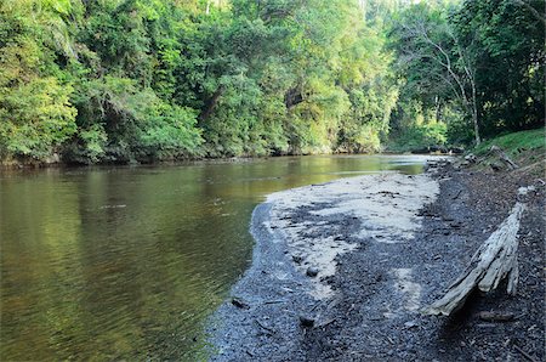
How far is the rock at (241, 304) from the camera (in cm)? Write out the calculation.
Opposite edges: (231, 299), (248, 308)
Actual size ≈ 19.6 cm
Apparent size = √((248 - 231)² + (308 - 299)²) = 19 px
Focal length ≈ 420 px
Distance = focal length · actual size / apparent size = 420 · 19.6 / 19 = 433.3 cm
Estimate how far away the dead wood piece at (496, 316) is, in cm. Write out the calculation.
Opposite edges: (478, 316), (514, 316)
Actual size ≈ 28.0 cm
Apparent size = 514 - 478 = 36 px
Distance = focal length · actual size / apparent size = 420 · 28.0 / 36 = 326.7 cm
